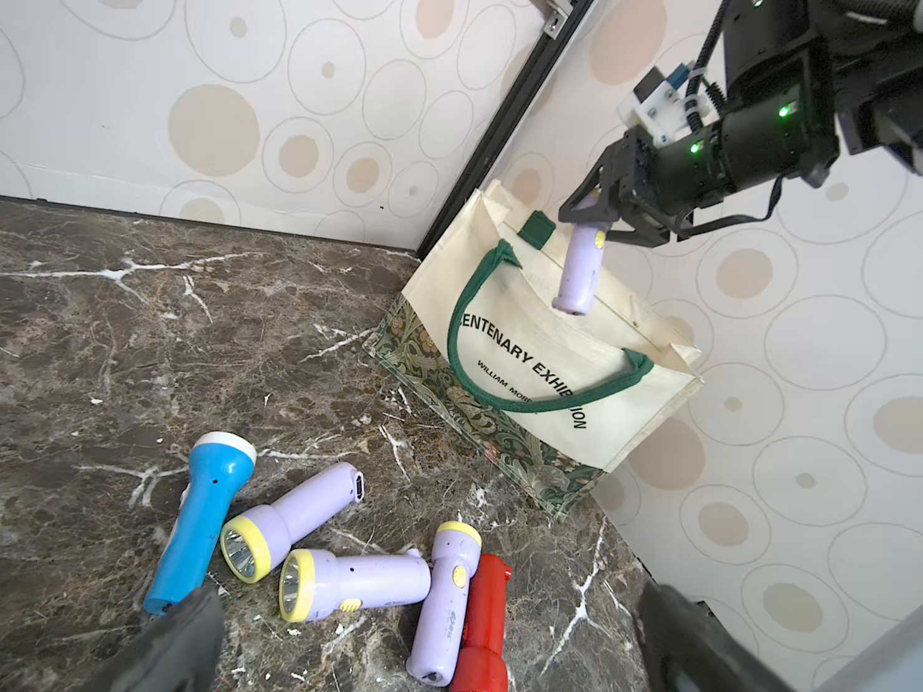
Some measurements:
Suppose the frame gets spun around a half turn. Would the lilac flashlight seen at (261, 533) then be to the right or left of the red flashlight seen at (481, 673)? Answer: Right.
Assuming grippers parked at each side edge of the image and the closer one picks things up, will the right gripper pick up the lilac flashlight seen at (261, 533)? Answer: No.
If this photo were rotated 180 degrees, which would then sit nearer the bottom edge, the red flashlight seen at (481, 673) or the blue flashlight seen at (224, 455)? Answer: The blue flashlight.
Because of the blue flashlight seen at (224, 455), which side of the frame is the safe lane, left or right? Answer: Right.
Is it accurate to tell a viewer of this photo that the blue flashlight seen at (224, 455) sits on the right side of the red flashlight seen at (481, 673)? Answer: No.
